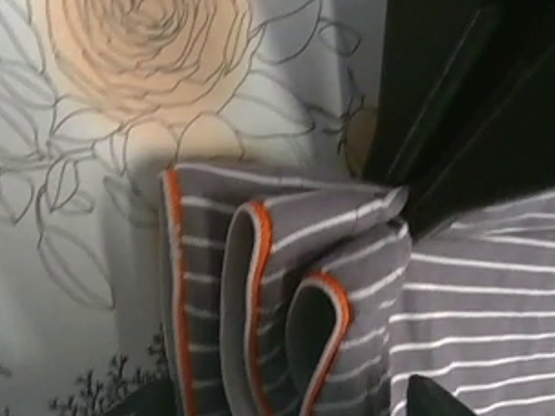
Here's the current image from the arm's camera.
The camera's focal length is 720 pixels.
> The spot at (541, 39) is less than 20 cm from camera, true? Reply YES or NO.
YES
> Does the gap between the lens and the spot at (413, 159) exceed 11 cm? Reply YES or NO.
YES
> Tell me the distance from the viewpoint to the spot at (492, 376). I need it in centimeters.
18.4 cm
